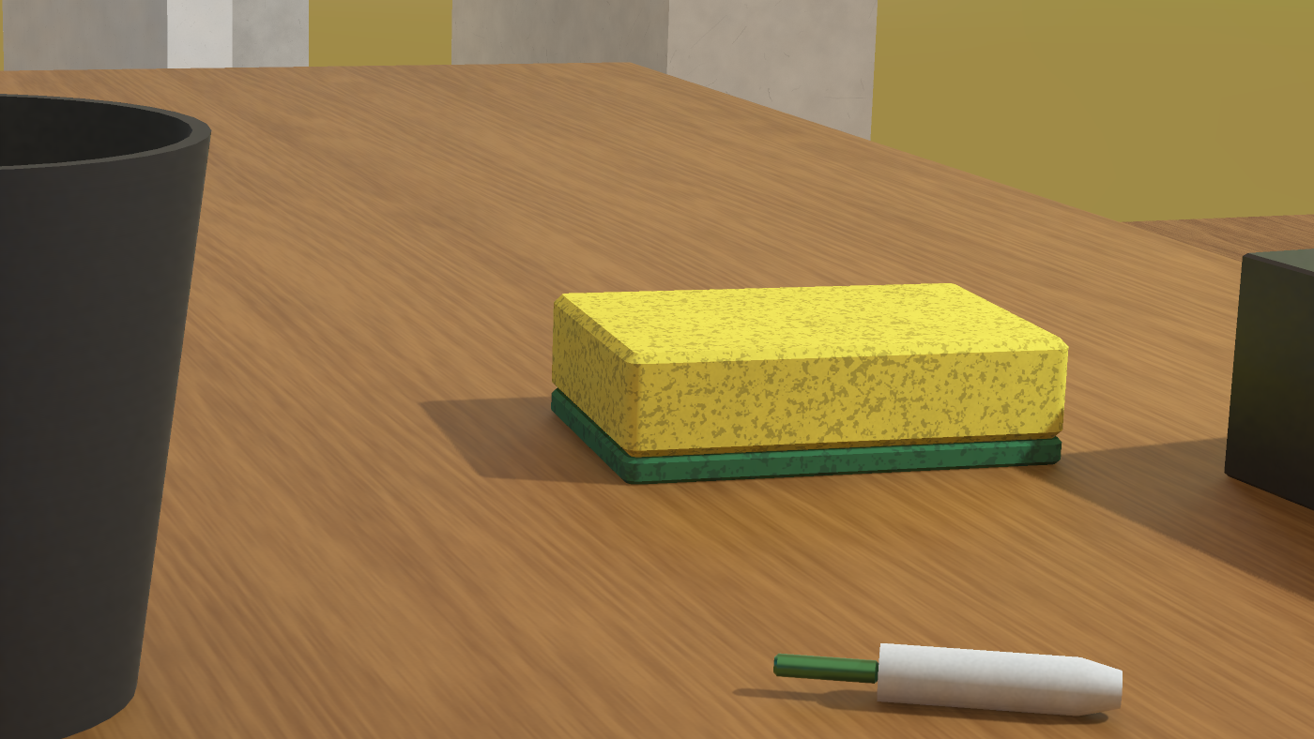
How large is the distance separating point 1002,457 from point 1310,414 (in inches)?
2.76

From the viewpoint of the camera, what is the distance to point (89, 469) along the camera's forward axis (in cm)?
41.4

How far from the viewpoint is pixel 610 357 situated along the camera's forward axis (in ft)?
1.939

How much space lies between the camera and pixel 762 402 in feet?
1.930

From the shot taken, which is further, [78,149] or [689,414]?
[689,414]

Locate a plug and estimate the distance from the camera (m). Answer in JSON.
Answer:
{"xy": [971, 678], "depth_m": 0.450}

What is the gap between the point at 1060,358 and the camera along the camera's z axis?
0.607 meters

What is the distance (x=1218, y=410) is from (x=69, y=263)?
14.05 inches

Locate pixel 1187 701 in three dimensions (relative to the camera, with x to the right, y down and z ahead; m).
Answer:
(0.092, 0.058, 0.462)

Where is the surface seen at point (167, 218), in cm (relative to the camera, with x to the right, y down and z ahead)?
(-7.6, -2.4, 41.4)

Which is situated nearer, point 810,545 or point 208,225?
point 810,545

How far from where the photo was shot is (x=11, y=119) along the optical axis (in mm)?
464

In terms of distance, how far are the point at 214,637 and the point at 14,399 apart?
0.090 meters

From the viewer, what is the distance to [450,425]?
63.1 cm

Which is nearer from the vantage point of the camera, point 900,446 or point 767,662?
point 767,662

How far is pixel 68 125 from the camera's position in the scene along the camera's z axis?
0.462m

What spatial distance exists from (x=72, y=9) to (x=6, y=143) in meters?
1.356

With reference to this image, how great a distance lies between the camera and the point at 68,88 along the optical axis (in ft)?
3.917
